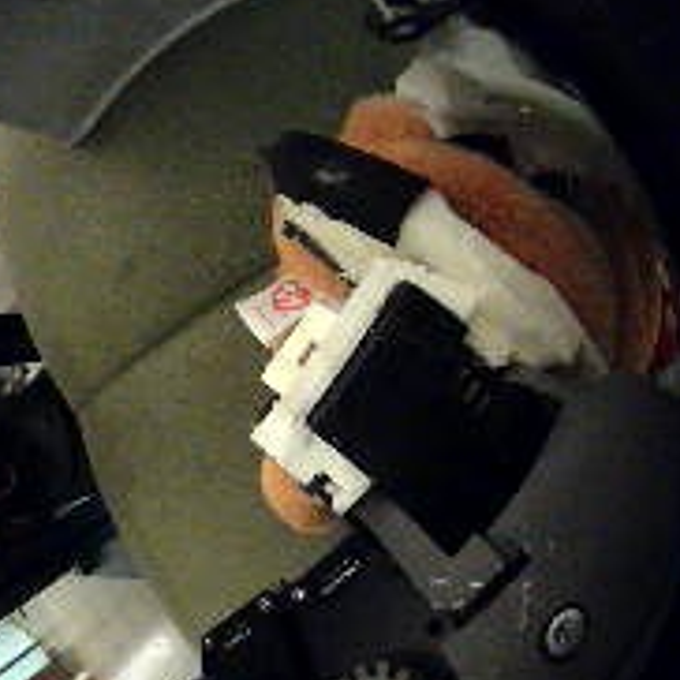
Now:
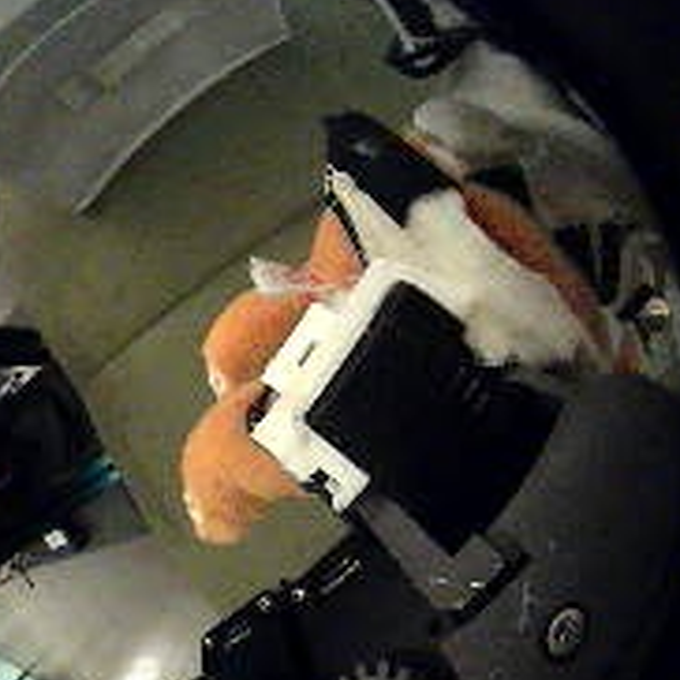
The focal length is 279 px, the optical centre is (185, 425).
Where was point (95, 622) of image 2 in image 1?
[107, 615]
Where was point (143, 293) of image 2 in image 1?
[166, 270]
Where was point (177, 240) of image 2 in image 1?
[233, 174]
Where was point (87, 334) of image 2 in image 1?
[79, 336]
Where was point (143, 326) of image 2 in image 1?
[163, 332]
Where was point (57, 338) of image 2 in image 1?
[43, 337]
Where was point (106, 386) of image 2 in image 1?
[104, 421]
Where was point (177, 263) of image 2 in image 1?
[232, 215]
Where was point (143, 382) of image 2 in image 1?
[159, 429]
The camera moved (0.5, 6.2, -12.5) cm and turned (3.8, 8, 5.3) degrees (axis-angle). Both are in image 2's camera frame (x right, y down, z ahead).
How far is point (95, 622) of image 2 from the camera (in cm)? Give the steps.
Match in image 1: (107, 615)
Lens distortion: too large to triangulate
Depth ≈ 122.1 cm
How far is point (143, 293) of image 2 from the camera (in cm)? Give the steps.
Match in image 1: (166, 270)
Lens distortion: too large to triangulate
Depth ≈ 26.9 cm
